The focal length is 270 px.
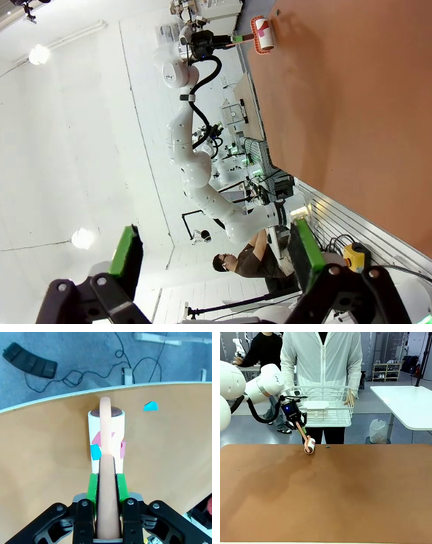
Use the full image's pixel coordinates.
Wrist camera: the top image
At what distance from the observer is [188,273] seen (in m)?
3.447

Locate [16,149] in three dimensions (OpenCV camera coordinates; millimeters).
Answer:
(-3001, -189, 3257)

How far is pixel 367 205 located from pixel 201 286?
310.8 centimetres

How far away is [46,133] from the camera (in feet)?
11.079

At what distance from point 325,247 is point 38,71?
4.228 m

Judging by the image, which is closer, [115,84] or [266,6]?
[266,6]

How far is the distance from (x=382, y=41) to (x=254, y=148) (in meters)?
2.217

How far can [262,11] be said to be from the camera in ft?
8.973

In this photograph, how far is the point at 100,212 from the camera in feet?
11.964

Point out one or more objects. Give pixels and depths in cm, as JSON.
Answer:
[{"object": "table", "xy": [367, 90], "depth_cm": 41.0}]

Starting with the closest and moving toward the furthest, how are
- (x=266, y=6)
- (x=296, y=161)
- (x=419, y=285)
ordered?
(x=419, y=285)
(x=296, y=161)
(x=266, y=6)

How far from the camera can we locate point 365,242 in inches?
26.70

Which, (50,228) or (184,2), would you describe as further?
(50,228)

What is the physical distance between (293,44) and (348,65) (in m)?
0.301

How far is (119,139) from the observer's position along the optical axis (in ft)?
11.775

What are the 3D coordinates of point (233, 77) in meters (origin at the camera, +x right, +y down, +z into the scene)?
(0.259, -1.266, 3.867)

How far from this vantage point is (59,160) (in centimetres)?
346.1

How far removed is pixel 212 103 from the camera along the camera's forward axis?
3852mm
